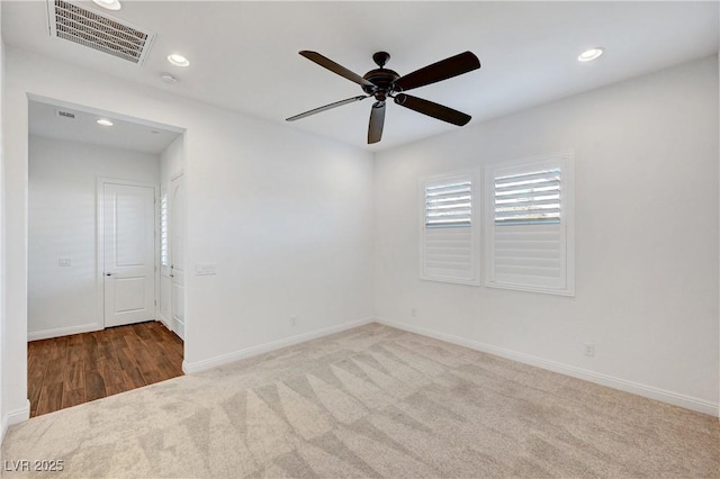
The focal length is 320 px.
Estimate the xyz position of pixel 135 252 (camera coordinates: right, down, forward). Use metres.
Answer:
(-3.64, 0.21, 5.19)

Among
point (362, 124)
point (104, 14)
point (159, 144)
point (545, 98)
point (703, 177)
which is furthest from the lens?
point (159, 144)

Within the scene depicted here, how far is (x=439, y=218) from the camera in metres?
4.39

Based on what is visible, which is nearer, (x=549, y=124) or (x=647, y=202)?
(x=647, y=202)

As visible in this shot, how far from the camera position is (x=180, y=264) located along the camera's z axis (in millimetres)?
4336

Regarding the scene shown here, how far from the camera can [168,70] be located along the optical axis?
274 centimetres

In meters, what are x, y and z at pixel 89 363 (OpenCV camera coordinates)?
(-3.04, 1.40, 3.59)

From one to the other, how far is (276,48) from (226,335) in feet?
9.58

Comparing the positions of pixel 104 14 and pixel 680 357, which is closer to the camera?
pixel 104 14

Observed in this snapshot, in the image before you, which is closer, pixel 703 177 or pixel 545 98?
pixel 703 177

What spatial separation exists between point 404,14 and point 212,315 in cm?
330

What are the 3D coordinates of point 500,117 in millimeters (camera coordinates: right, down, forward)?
(1643, -1432, 3748)

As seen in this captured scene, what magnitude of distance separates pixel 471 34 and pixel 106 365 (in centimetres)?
477

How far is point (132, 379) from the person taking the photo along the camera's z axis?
10.5ft

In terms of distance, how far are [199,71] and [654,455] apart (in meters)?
4.41

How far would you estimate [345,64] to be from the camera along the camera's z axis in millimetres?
2604

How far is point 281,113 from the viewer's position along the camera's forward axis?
3.68 m

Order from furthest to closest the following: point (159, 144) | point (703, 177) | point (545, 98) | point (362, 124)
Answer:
point (159, 144) → point (362, 124) → point (545, 98) → point (703, 177)

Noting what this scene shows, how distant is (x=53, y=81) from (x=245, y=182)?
68.7 inches

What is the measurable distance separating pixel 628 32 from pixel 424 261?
3.08 m

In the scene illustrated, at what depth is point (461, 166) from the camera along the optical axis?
413 cm

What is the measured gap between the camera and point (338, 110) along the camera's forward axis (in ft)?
11.7

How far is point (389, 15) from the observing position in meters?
2.05
